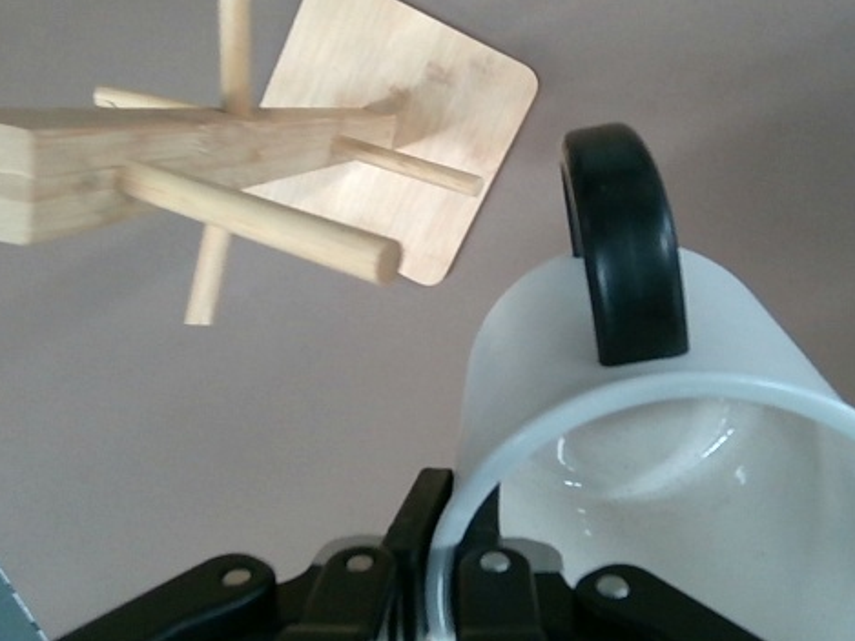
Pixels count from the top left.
As seen in the frame, should the cup be carried up or down to reach the black loop handle?
Up.
To end up at the cup, does the black loop handle have to move farther from the camera or closer to it?
Farther.
Is the black loop handle narrow enough for the fingers, given they open to 29mm?
Yep.
Tell me which way the black loop handle should move sideways to be centred in the frame.
Left.
which way would the cup have to go, left or right, to be in the middle of the frame horizontally?
Left.
